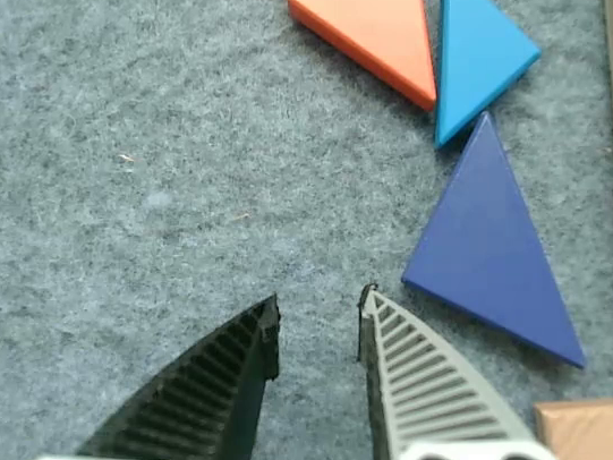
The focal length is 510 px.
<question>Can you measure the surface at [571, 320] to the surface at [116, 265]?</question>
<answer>Roughly 12.3 centimeters in a straight line.</answer>
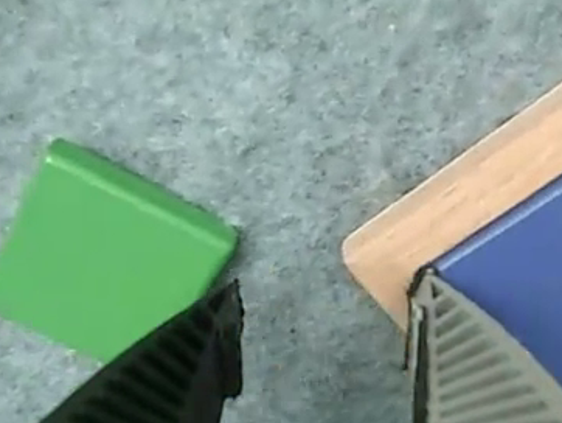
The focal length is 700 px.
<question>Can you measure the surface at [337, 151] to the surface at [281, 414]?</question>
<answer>Roughly 5.9 centimeters in a straight line.</answer>
